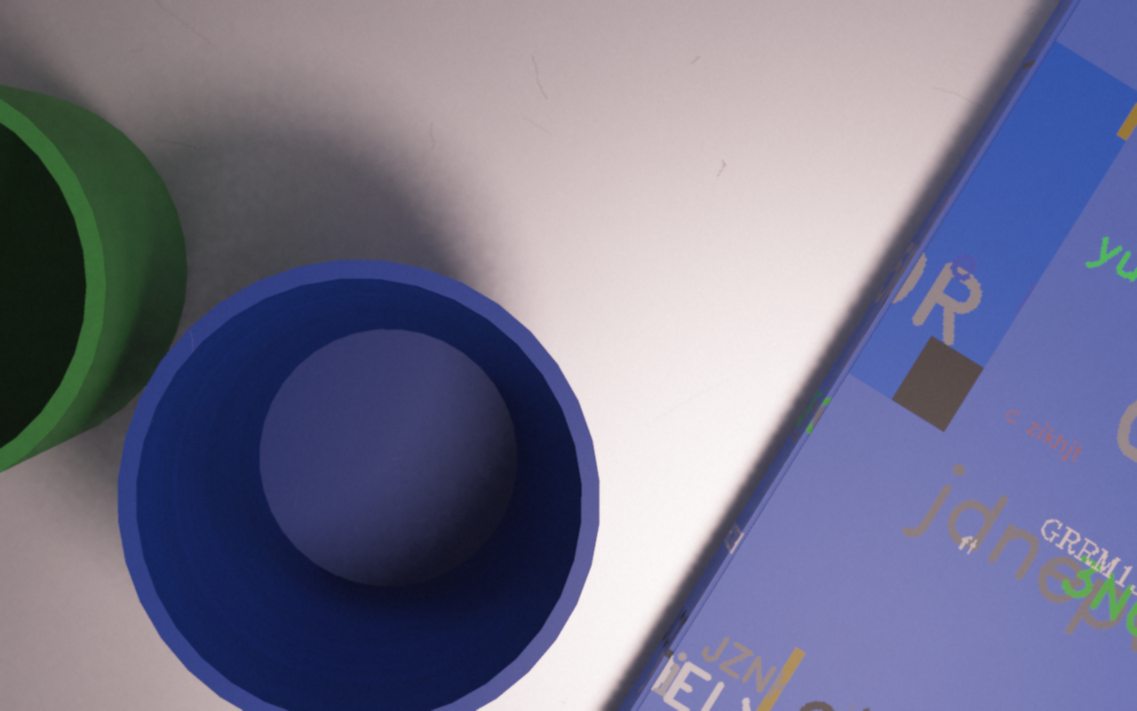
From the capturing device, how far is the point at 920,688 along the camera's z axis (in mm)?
558

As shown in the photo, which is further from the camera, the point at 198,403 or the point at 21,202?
the point at 21,202

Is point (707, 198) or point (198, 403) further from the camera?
point (707, 198)

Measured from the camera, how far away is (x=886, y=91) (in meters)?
0.573

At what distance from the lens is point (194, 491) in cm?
52.6

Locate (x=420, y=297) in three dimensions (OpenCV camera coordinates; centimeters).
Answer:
(-2.5, -1.0, 50.4)

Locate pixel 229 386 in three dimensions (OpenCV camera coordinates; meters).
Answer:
(-0.059, 0.005, 0.530)

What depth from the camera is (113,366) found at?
1.646 ft

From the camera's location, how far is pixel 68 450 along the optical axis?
57.6 cm

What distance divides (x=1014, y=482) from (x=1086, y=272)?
4.0 centimetres

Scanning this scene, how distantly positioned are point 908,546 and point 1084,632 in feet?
0.118

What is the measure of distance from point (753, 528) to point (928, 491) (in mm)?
33

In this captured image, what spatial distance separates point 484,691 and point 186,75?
147 mm

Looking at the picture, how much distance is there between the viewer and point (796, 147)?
0.573 metres

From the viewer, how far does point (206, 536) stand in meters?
0.527

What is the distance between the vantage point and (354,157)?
57.3 centimetres

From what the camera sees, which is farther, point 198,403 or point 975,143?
point 975,143
